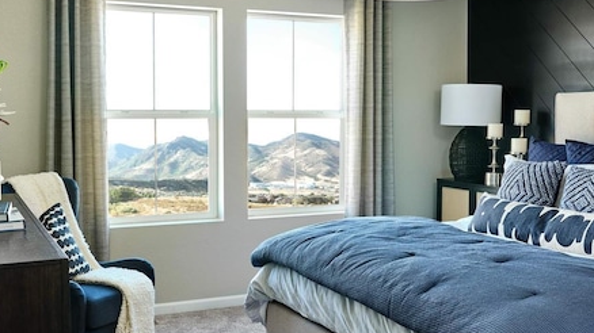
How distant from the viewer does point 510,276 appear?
273cm

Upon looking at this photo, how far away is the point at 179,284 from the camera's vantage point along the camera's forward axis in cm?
511

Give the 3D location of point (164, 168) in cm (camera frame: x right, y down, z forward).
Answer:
(-93, 1, 519)

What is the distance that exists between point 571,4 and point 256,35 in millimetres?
2217

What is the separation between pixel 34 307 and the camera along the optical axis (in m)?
1.65

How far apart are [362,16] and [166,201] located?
6.51ft

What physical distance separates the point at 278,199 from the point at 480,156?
5.54ft

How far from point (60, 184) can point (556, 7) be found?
354cm

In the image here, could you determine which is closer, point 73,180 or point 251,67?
point 73,180

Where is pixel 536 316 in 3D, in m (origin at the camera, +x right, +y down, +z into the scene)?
(0.77, 0.48, 2.36)

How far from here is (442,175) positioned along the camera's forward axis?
236 inches

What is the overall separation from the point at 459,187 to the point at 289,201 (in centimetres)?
131

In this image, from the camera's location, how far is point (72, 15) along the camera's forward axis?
4.72 m

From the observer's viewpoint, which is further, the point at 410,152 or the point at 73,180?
the point at 410,152

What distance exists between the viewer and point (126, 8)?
4988 millimetres

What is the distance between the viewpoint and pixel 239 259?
5299 millimetres

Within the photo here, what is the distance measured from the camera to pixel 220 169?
5.24 m

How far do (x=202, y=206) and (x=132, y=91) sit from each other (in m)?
0.96

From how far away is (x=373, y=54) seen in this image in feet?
18.1

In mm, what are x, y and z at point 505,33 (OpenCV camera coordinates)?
(1603, -1029, 5613)

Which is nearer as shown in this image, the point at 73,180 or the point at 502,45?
the point at 73,180
